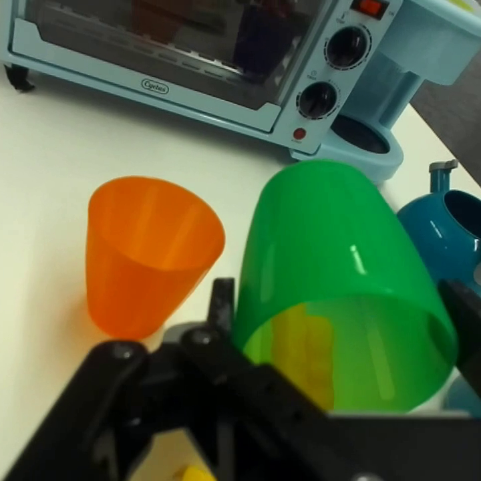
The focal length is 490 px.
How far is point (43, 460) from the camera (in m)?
0.083
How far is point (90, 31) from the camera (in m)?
0.428
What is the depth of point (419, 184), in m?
0.630
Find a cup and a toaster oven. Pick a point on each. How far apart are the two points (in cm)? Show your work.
Cup: pixel (155, 236), depth ≈ 30.4 cm
Toaster oven: pixel (298, 72), depth ≈ 45.1 cm
Difference in the image plane ≈ 18.6 cm
Depth difference = 45.1 - 30.4 = 14.7 cm
Distance = √(difference in the image plane² + depth difference²) = √(18.6² + 14.7²) = 23.7 cm
